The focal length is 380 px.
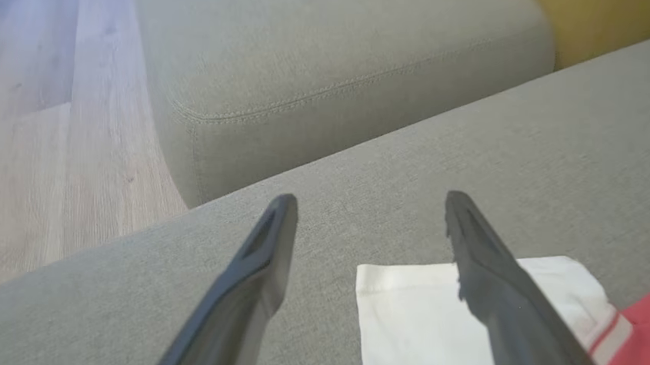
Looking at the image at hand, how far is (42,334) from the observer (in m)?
0.25

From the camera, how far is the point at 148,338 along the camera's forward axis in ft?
0.76

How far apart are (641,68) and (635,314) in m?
0.29

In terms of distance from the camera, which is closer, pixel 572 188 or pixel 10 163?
pixel 572 188

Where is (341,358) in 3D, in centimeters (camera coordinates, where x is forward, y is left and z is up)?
(20.4, -0.9, -9.4)

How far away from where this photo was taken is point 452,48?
448 millimetres

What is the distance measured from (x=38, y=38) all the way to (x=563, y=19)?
1438 millimetres

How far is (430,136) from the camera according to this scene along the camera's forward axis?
12.60 inches

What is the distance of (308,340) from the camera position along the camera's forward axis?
0.21 meters

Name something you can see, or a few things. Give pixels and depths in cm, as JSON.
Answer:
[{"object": "white sleeve", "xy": [415, 340], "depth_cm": 20.3}]

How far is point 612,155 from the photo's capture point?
0.874 ft

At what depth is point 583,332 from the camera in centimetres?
17.5

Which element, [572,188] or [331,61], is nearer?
[572,188]

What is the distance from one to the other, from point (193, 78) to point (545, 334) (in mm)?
441

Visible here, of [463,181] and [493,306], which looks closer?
[493,306]

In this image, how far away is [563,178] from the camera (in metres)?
0.26

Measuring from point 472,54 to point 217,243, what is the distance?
14.92 inches

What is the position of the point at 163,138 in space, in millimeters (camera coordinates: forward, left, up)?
(470, 191, 53)
